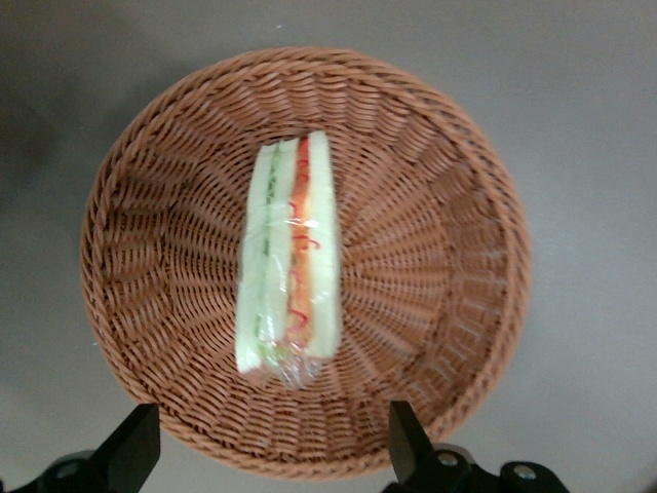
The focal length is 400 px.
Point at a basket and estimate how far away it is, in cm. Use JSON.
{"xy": [436, 240], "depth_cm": 28.9}
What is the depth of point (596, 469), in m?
0.343
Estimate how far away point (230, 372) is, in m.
0.319
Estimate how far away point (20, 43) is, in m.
0.284
